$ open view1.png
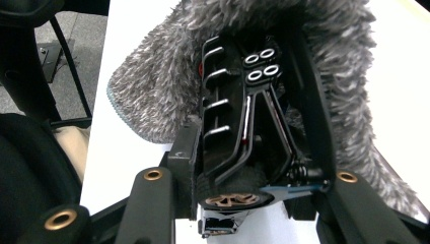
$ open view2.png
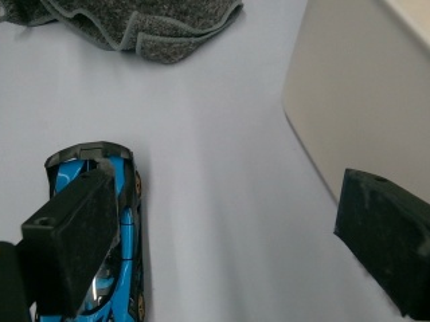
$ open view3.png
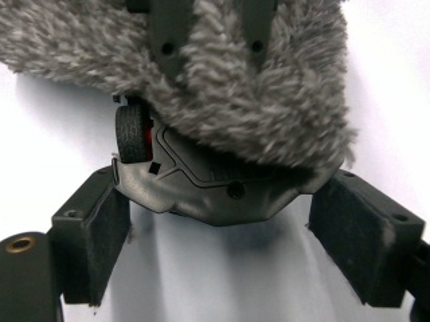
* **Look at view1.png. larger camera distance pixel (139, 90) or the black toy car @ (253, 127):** pixel (139, 90)
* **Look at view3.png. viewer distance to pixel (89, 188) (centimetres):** 6.9
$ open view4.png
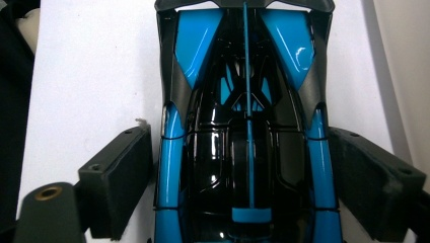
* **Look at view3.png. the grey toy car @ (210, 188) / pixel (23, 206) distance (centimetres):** 8.0
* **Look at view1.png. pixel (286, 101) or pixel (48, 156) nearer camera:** pixel (286, 101)
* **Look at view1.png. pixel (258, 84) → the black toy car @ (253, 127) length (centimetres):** 1.5
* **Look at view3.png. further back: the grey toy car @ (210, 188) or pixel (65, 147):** pixel (65, 147)
